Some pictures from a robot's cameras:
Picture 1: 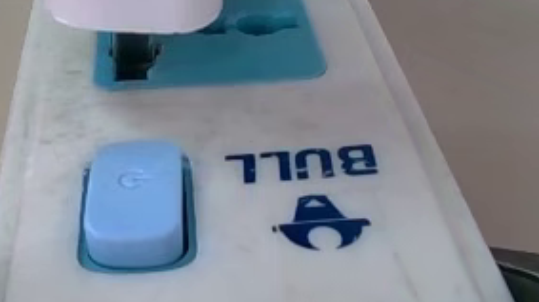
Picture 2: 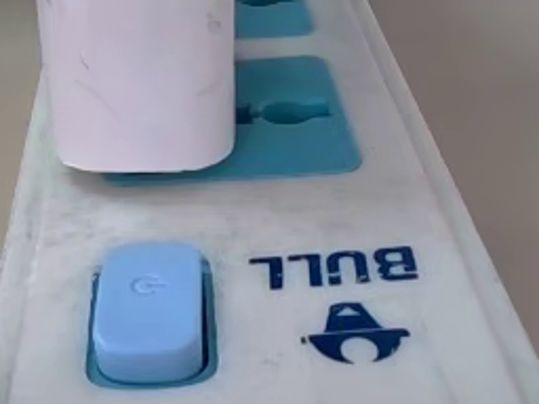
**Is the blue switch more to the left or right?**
left

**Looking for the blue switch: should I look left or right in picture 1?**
left

